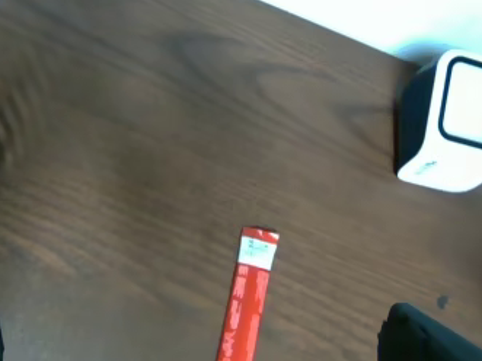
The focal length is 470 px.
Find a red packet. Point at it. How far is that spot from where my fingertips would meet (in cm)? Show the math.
Where the fingertips would meet: at (185, 327), depth ≈ 9.5 cm
Red packet: at (243, 322), depth ≈ 40.3 cm
Ahead = object depth - fingertip depth = 40.3 - 9.5 = 30.8 cm
Right of the fingertips ≈ 4.7 cm
Down from the fingertips ≈ 10.4 cm
Straight-line distance = √(ahead² + right² + down²) = √(30.8² + 4.7² + 10.4²) = 32.8 cm
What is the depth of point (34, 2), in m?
0.473
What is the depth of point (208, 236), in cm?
42.8
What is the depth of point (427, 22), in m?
0.511
